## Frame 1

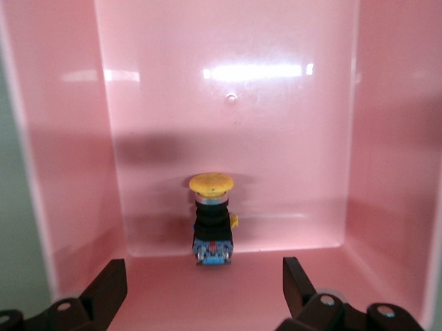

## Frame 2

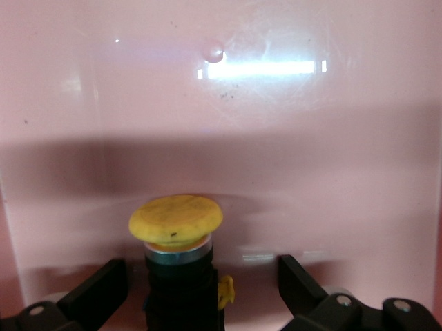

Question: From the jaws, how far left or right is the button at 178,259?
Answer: Roughly 0.008 m left for the button at 178,259.

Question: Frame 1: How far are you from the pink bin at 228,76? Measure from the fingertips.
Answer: Close to 0.153 m.

